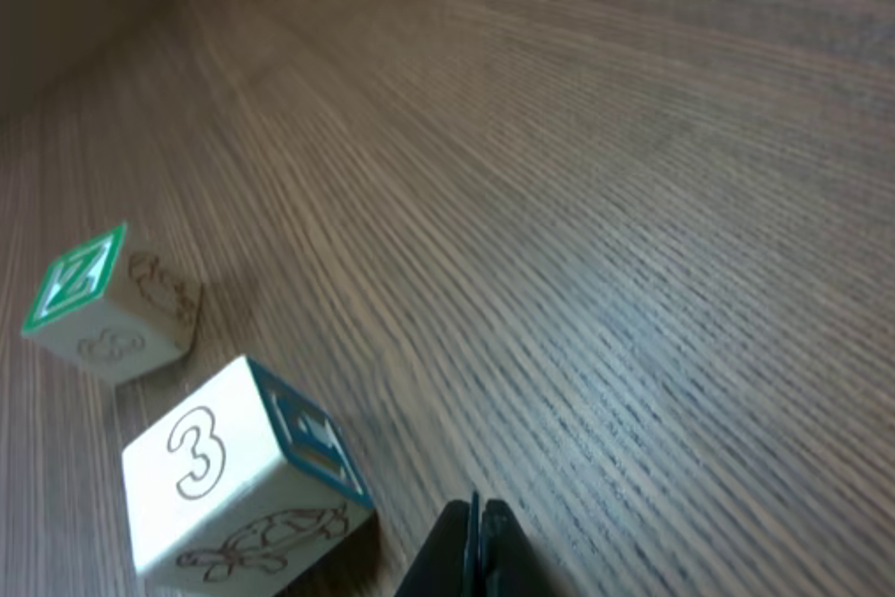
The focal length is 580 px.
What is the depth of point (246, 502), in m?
0.093
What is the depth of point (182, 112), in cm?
29.0
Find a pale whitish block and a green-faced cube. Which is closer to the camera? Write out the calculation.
Pale whitish block: pixel (248, 495), depth ≈ 9.2 cm
Green-faced cube: pixel (115, 309), depth ≈ 15.2 cm
Compare the depths: 9.2 < 15.2
Answer: pale whitish block
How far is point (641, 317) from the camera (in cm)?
11.5
